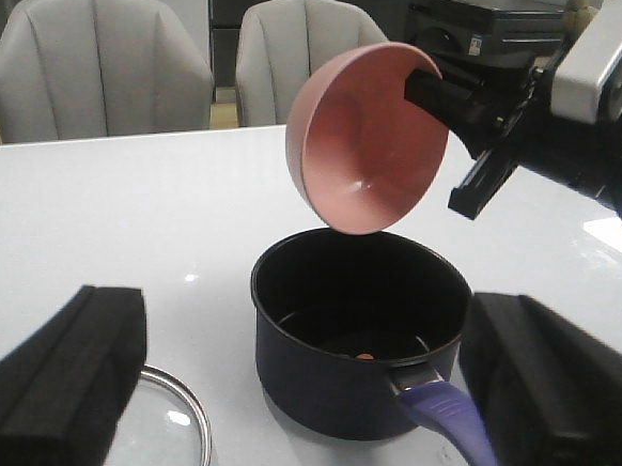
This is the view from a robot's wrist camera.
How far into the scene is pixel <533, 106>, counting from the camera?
0.311 metres.

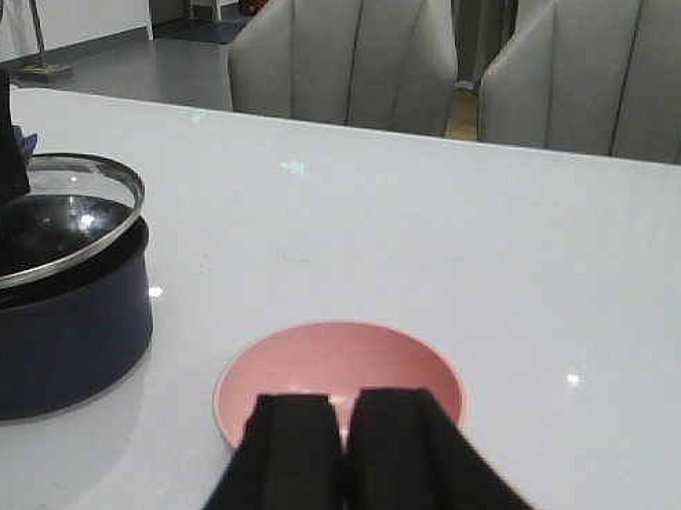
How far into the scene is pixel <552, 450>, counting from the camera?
0.414 metres.

